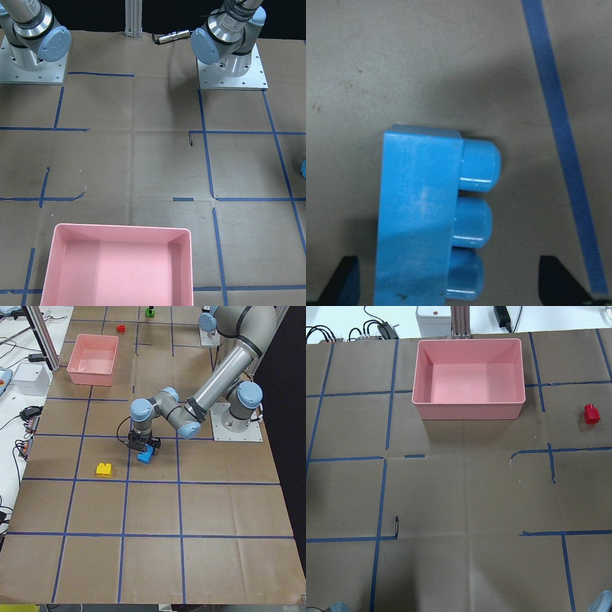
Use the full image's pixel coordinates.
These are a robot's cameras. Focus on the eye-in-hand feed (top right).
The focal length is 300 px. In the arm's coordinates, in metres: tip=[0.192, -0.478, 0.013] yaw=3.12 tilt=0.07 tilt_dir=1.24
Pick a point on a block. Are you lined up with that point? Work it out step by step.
Block: pixel (420, 223)
Going straight down, the gripper lands at: (450, 260)
Offset right in the image: about -0.016 m
Offset up in the image: about 0.025 m
Image right, in the arm's axes = (cos(yaw), sin(yaw)) = (cos(3.12), sin(3.12)) = (-1.000, 0.022)
Image up, in the arm's axes = (-sin(yaw), cos(yaw)) = (-0.022, -1.000)
Move = offset right * image right + offset up * image up = -0.016 * (-1.000, 0.022) + 0.025 * (-0.022, -1.000) = (0.015, -0.025) m
Target = tip + move = (0.192, -0.478) + (0.015, -0.025) = (0.207, -0.503) m
Length of the move = sqrt(0.015^2 + (-0.025)^2) = 0.029 m
Lined up (within 0.02 m)? 0.029 >= 0.02, so no
